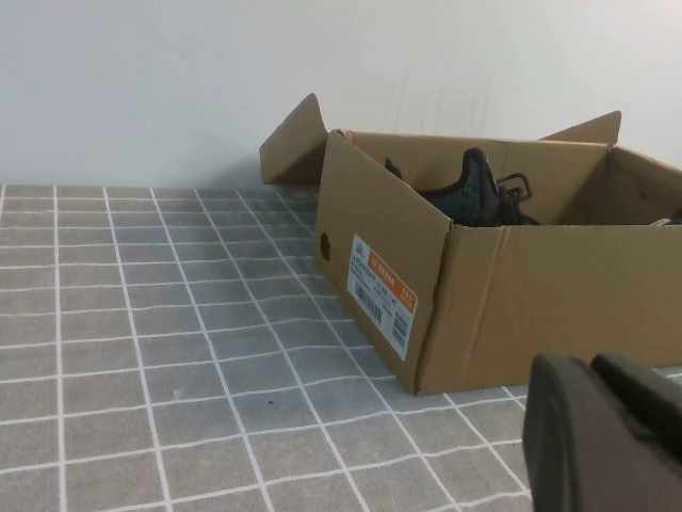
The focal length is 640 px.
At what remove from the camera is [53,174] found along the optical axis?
26.99 inches

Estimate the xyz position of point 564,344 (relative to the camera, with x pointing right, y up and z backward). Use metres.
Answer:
(0.162, -0.053, -0.464)

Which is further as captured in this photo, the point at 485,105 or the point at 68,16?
the point at 485,105

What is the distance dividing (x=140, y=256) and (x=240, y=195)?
202 mm

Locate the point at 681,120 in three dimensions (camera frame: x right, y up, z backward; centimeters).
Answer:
(50.4, 22.0, -95.5)

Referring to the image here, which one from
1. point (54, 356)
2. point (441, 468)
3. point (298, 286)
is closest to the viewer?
point (441, 468)

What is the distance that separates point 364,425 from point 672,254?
24.8 cm

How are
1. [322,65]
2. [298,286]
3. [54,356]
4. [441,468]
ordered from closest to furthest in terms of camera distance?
[441,468]
[54,356]
[298,286]
[322,65]

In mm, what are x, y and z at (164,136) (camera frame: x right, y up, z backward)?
(-188, 146, -706)

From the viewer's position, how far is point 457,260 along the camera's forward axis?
393 mm

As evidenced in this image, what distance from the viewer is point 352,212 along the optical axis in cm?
51.0

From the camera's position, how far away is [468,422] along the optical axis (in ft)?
1.372

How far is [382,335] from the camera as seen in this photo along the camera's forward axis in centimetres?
46.9

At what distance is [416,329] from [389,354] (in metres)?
0.044

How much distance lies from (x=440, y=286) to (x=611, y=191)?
0.358 m

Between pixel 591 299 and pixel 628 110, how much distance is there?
570 millimetres

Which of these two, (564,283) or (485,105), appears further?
(485,105)

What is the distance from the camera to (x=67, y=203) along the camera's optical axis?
0.658m

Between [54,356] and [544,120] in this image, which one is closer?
[54,356]

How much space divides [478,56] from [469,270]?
0.477 meters

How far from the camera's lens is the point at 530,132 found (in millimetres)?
873

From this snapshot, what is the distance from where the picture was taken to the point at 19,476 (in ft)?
1.082

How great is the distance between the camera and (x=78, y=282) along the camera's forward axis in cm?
51.7
